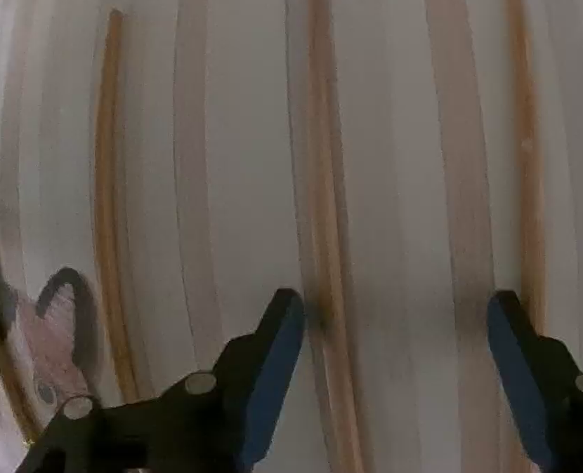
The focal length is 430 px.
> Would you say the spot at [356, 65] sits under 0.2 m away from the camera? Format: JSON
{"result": true}
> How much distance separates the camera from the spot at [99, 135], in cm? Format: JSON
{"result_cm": 15.0}
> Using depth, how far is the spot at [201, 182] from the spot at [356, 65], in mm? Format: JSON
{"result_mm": 64}
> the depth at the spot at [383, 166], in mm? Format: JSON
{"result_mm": 127}
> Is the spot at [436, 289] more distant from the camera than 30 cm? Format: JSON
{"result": false}
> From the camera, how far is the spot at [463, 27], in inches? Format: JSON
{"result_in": 4.6}
